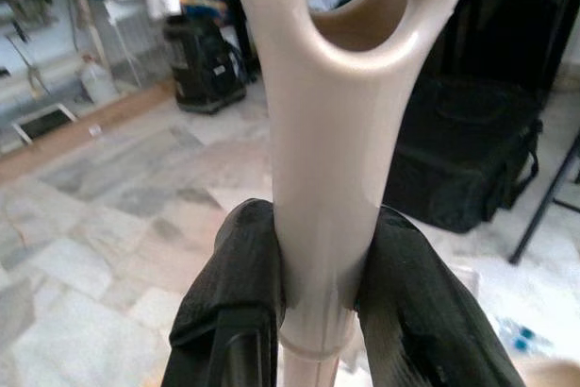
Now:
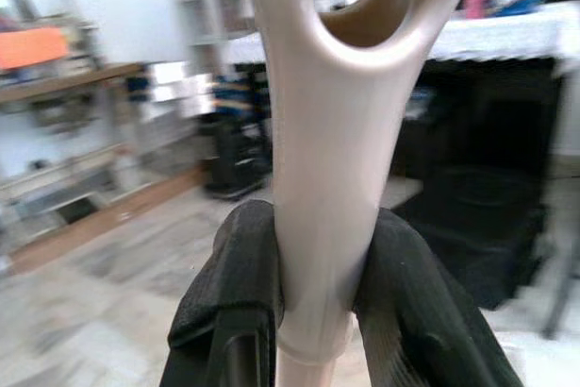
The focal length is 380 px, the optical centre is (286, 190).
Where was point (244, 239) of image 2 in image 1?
on the gripper
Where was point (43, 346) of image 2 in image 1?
[12, 262]
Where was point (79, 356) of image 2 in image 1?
[46, 272]
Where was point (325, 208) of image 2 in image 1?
moved
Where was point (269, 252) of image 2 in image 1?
on the gripper
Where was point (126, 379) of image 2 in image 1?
[90, 295]
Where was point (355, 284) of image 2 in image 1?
on the gripper
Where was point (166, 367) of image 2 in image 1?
on the gripper
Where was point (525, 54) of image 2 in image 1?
out of view
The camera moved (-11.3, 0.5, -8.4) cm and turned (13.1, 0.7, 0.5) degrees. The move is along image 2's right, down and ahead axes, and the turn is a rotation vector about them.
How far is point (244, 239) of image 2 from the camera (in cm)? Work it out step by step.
Same point in image 1: it moves with the camera, so can't triangulate
Depth ≈ 7.8 cm
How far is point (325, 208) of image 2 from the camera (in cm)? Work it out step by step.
Same point in image 1: it moved, so can't triangulate
Depth ≈ 6.8 cm
